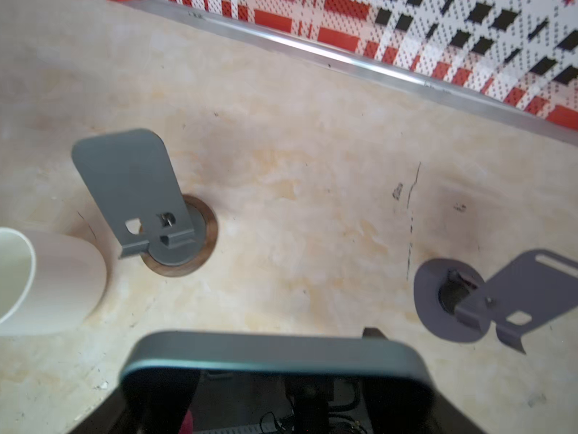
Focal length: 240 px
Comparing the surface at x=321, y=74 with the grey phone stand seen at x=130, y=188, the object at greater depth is the surface at x=321, y=74.
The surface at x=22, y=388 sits 230 millimeters from the camera.
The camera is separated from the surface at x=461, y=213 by 318 millimeters.
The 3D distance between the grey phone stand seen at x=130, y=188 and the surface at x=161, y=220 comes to 39 millimeters.
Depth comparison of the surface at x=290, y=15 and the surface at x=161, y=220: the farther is the surface at x=290, y=15.
